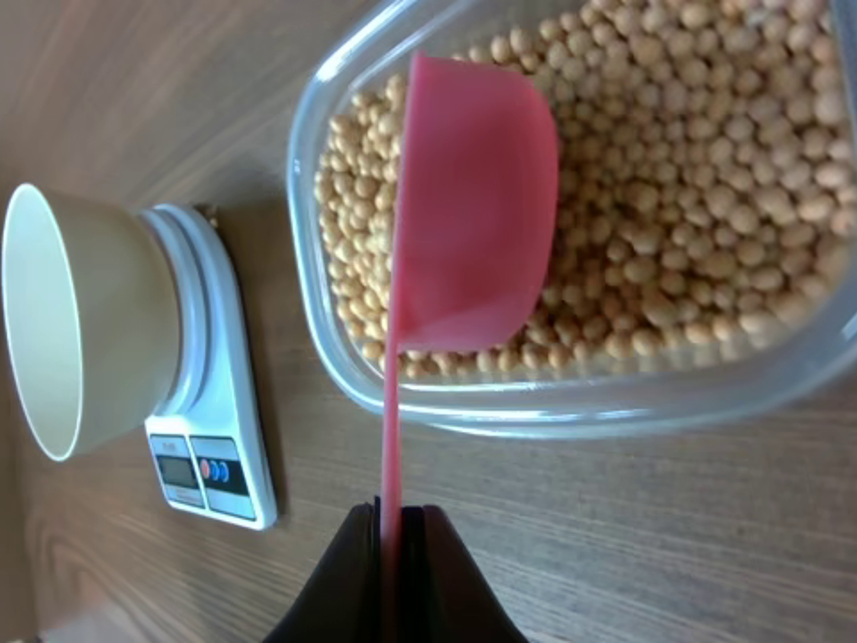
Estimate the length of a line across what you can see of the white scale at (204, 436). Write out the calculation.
Real span ≈ 21.3 cm
Edge pixels: (165, 206), (220, 519)
Span in the image = √((220 - 165)² + (519 - 206)²) = 318 px
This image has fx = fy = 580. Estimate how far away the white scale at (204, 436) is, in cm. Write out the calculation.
Depth = focal length × real span / span in the image = 580 × 21.3 / 318 = 38.8 cm
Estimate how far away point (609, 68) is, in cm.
15.2
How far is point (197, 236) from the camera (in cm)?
36.0
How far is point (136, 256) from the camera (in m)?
0.33
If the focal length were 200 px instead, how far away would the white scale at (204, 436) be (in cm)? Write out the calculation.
Depth = focal length × real span / span in the image = 200 × 21.3 / 318 = 13.4 cm
